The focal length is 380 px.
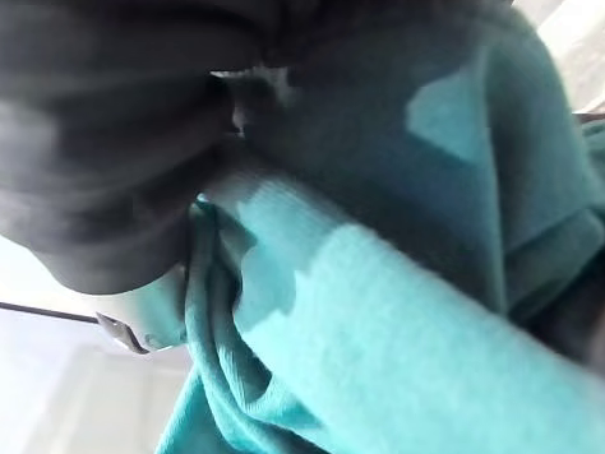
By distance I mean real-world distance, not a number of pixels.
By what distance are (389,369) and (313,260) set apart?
0.021 m

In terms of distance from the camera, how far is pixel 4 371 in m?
0.454

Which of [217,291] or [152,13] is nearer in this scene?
[152,13]

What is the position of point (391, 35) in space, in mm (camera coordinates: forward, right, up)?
(68, 15, 32)

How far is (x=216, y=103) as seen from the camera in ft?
0.211

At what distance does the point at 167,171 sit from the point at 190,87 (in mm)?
14

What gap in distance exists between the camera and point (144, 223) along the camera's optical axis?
0.066 m

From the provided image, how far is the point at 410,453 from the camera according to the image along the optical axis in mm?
60

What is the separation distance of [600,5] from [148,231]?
22.2 centimetres

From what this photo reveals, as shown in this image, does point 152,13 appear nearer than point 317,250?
Yes

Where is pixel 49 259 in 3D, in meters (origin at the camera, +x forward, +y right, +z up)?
(0.066, -0.044, -0.006)

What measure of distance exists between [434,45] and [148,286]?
68 millimetres

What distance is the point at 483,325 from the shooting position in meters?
0.059

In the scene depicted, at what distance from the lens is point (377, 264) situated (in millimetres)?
64

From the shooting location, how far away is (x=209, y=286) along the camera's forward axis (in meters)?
0.081

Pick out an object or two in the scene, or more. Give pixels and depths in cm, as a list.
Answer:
- teal cloth [398, 344]: 6.1 cm

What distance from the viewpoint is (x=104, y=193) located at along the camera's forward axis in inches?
2.36

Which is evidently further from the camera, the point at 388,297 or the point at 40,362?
the point at 40,362
